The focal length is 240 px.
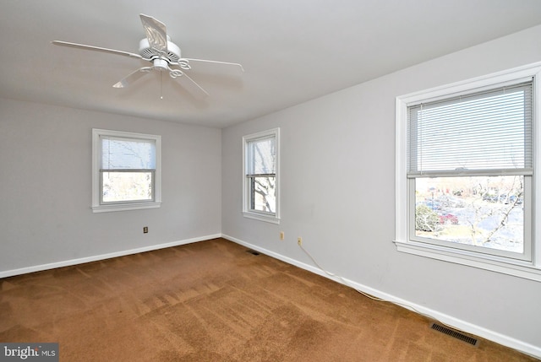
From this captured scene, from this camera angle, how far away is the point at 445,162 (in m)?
2.24

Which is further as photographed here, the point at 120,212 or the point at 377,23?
the point at 120,212

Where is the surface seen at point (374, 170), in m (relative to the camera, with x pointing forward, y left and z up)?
(2.70, -1.16, 0.11)

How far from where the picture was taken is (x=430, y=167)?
7.64 ft

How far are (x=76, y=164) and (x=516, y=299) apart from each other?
5.38 m

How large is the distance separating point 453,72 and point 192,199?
4.47 m

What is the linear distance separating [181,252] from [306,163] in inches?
107

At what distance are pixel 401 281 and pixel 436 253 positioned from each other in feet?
1.56

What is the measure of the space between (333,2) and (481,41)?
4.57 feet

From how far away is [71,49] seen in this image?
204cm

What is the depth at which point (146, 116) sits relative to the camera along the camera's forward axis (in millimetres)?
4168

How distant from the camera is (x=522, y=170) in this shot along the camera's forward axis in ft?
6.11

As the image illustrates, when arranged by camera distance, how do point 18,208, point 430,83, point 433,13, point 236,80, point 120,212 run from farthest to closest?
point 120,212
point 18,208
point 236,80
point 430,83
point 433,13

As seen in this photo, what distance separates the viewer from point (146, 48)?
1.68m

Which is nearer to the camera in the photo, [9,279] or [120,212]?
[9,279]

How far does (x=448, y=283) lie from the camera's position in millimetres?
2197

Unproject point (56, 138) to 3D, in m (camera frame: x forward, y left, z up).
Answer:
(3.57, 3.17, 0.63)

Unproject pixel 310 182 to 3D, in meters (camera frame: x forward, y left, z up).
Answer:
(3.41, -0.57, -0.02)

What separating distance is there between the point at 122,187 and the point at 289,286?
10.7 feet

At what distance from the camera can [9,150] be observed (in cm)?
327

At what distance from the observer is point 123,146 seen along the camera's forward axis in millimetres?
4188

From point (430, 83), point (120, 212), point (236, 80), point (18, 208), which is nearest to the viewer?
point (430, 83)
